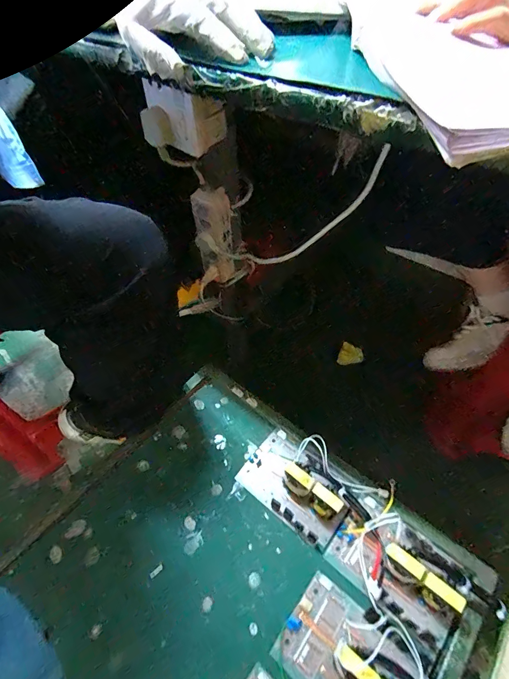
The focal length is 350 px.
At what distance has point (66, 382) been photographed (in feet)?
3.15

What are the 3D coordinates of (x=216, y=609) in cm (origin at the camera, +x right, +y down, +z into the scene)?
(-5.1, 36.5, 48.0)

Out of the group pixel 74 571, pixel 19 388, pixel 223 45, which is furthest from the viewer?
pixel 19 388

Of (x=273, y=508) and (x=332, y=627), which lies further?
(x=273, y=508)

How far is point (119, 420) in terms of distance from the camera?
2.116 ft

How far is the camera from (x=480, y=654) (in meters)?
0.42

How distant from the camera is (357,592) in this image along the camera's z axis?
480 mm

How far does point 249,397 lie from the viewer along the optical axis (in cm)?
64.3

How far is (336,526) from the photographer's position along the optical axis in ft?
1.72

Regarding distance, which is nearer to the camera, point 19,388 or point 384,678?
point 384,678

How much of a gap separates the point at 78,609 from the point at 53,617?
3.3cm

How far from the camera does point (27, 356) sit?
979 mm

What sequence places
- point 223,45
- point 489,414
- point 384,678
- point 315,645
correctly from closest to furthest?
1. point 223,45
2. point 384,678
3. point 315,645
4. point 489,414

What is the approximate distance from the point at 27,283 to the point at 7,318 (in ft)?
0.24

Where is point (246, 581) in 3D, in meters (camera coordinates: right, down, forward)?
(-0.012, 0.337, 0.494)

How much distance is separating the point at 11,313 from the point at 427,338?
0.81m

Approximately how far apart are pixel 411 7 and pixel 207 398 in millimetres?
1007

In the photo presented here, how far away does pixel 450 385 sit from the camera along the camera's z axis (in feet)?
2.37

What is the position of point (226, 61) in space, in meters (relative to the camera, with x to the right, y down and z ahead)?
(-0.024, -0.243, 0.310)

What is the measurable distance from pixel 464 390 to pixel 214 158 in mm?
621

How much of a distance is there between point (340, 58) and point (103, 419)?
2.018 feet

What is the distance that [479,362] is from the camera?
682 millimetres

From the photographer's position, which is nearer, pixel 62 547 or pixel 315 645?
pixel 315 645
